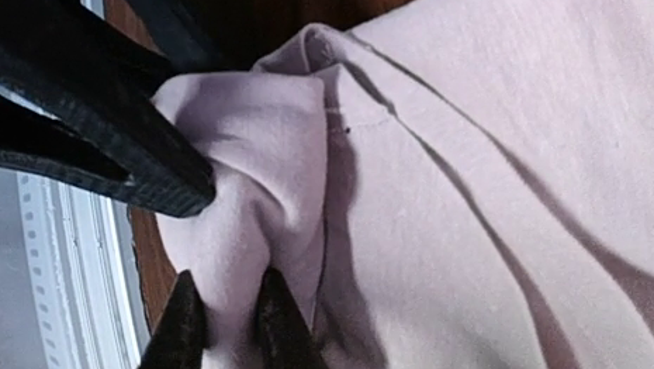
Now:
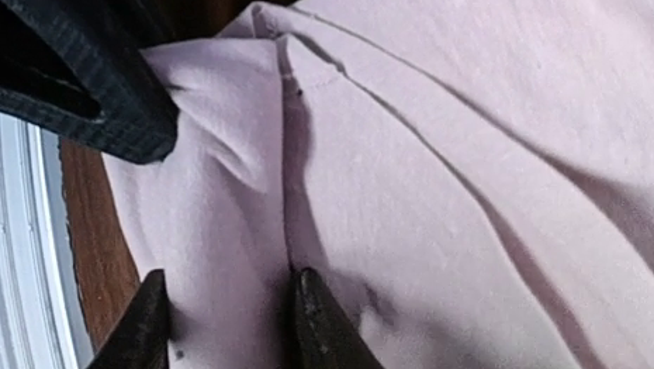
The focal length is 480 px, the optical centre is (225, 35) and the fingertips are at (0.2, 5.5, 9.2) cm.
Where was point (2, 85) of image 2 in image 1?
[26, 151]
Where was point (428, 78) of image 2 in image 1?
[489, 139]
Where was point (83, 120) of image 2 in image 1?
[113, 182]
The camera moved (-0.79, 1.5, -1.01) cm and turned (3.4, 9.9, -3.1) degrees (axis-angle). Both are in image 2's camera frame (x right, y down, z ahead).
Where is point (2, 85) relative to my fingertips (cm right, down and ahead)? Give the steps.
Match in image 1: (26, 151)
Lens distortion: large, but it mostly cancels out here
Without the rotation = (26, 151) rotated by (-3.4, -9.9, 3.1) degrees = (-92, 180)
Parallax in y = 180 − 85 = 95 px
Pixels from centre = 180 − 35 = 145 px
Depth = (focal length × move down − pixels from centre × move ahead) / parallax = (480 × 1.5 − 145 × (-1.01)) / 95 = (720 − (-146.45)) / 95 = 866.45 / 95 = 9.1 cm
Right of the camera ≈ -4.6 cm
Down from the camera ≈ 1.0 cm
Offset = (right, down, depth) − fingertips = (-4.6, 1.0, 9.1) − (0.2, 5.5, 9.2) = (-4.8, -4.5, -0.1) cm
Would the fingertips close on that exact spot? no
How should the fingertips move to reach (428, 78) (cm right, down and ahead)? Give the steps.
Match in image 1: (489, 139)
Lens distortion: too large to triangulate
Depth by eye ≈ 8.5 cm
Right of the camera ≈ 3.8 cm
Down from the camera ≈ 0.8 cm
Offset = (right, down, depth) − fingertips = (3.8, 0.8, 8.5) − (0.2, 5.5, 9.2) = (3.6, -4.7, -0.7) cm
Would the fingertips close on that exact spot? no
